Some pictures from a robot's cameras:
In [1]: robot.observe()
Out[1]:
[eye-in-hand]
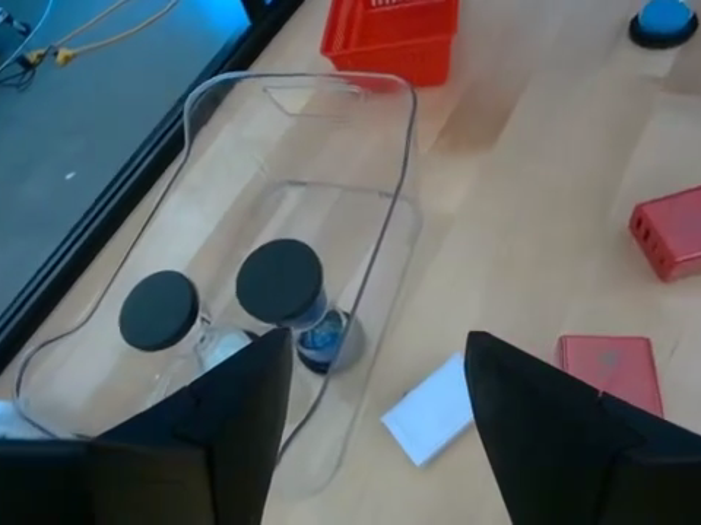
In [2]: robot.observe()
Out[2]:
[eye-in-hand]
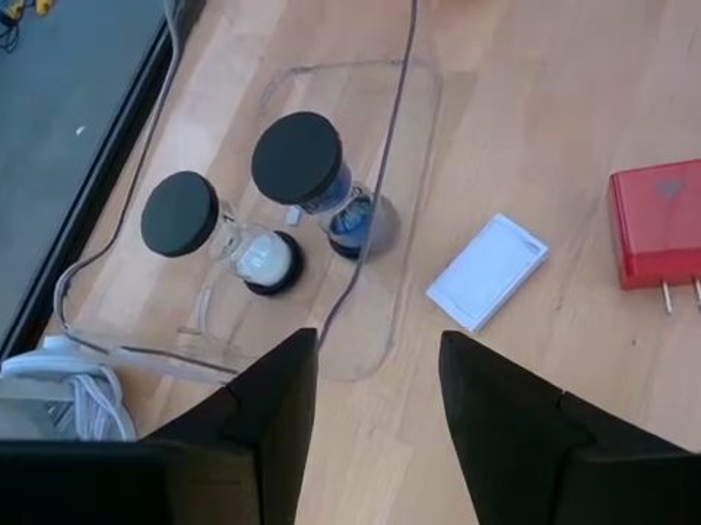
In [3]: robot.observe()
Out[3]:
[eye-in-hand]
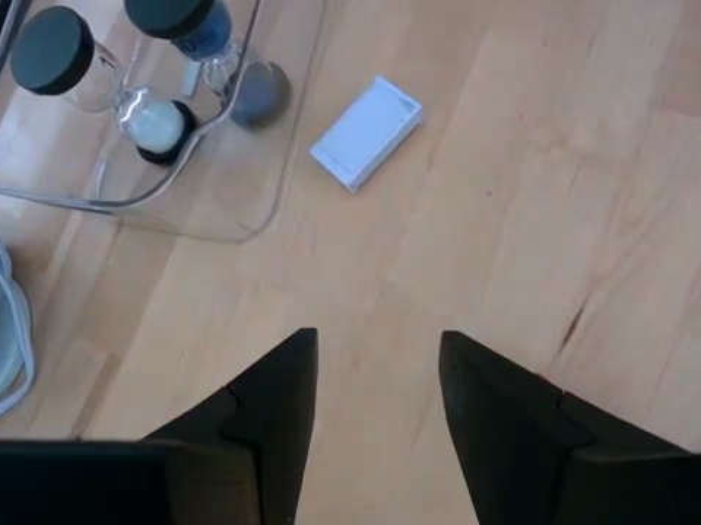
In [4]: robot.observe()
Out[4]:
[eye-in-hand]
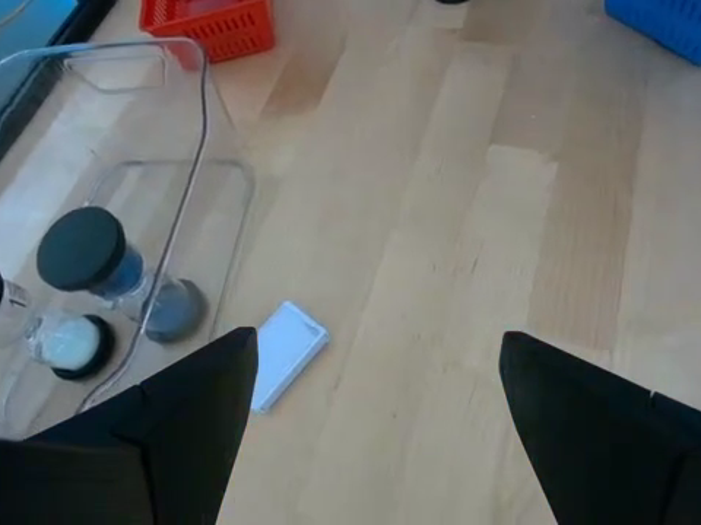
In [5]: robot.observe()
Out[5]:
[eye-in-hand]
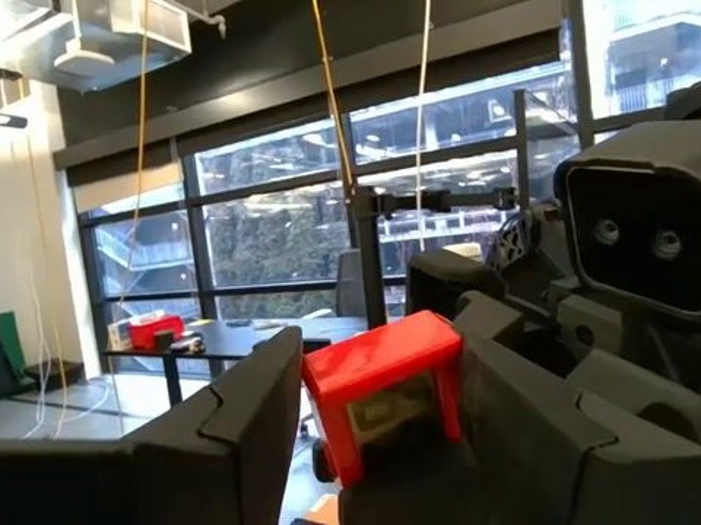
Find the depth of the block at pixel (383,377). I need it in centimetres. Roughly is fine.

approximately 10 cm

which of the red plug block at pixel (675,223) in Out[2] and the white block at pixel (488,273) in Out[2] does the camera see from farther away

the white block

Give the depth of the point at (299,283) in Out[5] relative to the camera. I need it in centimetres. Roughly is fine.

approximately 380 cm

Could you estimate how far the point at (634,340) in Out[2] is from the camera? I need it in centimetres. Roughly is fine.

approximately 24 cm

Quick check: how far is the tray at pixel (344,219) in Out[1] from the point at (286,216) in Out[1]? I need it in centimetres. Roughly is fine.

approximately 5 cm

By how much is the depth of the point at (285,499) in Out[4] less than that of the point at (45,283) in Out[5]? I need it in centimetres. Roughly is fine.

418 cm

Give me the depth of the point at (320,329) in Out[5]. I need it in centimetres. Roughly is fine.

approximately 220 cm

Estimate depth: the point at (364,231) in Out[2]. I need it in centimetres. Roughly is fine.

approximately 29 cm

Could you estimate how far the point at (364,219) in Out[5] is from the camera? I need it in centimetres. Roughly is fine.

approximately 109 cm

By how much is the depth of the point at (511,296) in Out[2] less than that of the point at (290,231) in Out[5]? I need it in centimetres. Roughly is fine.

349 cm

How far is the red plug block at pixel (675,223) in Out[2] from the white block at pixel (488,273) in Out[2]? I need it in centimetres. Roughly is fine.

approximately 9 cm

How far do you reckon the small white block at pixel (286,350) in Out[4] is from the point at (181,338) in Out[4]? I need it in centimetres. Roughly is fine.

approximately 8 cm

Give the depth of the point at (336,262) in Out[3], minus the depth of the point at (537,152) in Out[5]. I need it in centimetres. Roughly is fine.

-51 cm

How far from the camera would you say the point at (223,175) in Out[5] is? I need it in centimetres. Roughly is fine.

approximately 392 cm

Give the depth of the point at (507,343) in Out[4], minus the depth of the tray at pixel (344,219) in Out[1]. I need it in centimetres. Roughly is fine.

-27 cm

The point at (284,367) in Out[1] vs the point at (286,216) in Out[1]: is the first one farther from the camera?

no

